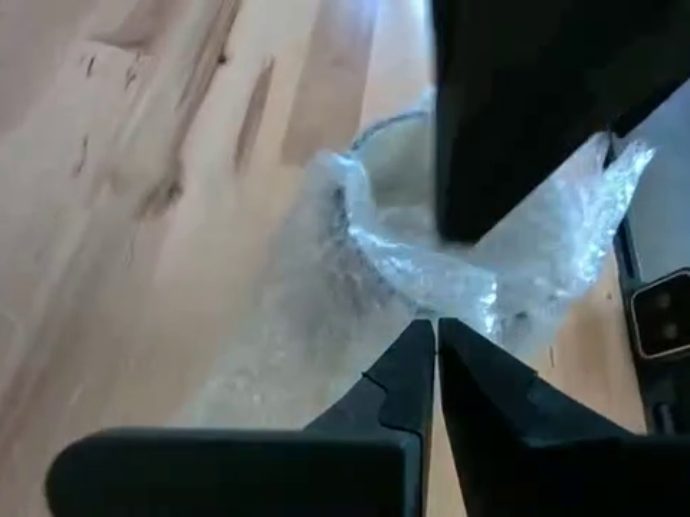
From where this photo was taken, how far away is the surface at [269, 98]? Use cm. 29.9 centimeters.
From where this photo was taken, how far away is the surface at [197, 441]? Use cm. 3.7 centimeters.
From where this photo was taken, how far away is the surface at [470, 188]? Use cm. 13.5 centimeters.
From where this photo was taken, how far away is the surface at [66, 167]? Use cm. 24.5 centimeters.
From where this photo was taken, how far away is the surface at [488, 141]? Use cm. 12.0 centimeters.
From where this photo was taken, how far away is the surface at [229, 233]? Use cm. 24.8 centimeters.
